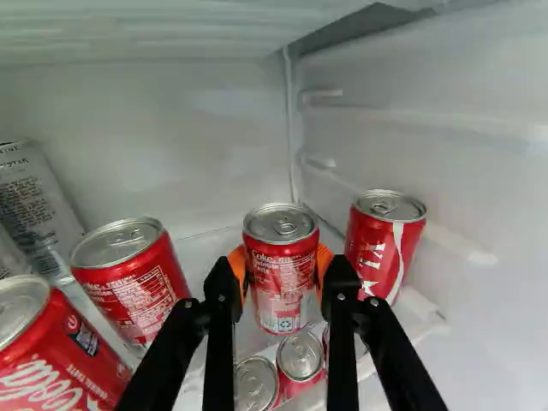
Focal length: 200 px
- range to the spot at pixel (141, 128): 0.252 meters
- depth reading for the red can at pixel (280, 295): 0.139 meters
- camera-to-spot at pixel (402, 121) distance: 0.175 meters
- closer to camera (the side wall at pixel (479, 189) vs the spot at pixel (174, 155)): The side wall at pixel (479, 189)
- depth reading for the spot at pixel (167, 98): 0.251 meters
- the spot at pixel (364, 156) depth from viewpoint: 0.222 meters
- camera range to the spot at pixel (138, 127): 0.250 meters
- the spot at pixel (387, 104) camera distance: 0.183 meters
